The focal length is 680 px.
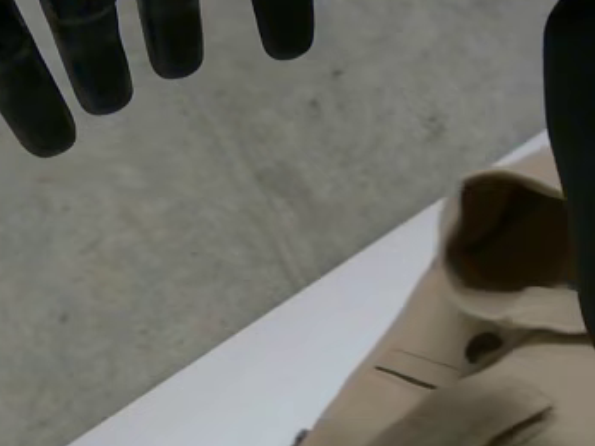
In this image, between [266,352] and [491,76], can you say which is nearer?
[266,352]

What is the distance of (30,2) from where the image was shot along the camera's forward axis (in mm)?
576

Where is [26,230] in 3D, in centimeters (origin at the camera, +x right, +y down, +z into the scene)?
(-23.2, 0.7, 57.7)

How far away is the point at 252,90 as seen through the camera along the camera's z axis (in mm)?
650

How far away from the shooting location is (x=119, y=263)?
60.5 cm

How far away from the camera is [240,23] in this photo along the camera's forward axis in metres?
0.646

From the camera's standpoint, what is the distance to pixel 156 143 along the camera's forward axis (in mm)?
618

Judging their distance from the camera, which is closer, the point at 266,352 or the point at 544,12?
the point at 266,352

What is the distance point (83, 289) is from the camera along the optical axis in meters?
0.594

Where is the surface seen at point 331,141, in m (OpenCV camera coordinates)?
(0.034, -0.080, 0.681)

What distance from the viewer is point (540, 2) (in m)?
0.776

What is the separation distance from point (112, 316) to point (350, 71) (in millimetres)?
333

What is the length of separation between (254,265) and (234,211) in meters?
0.055

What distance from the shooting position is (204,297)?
0.634 m

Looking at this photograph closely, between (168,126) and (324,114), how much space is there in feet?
0.511

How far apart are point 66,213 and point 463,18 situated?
17.94 inches

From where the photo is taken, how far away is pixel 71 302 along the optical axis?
0.590 m

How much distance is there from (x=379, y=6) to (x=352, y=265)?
0.263 metres

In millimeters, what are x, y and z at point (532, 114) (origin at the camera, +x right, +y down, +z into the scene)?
(264, -121, 771)
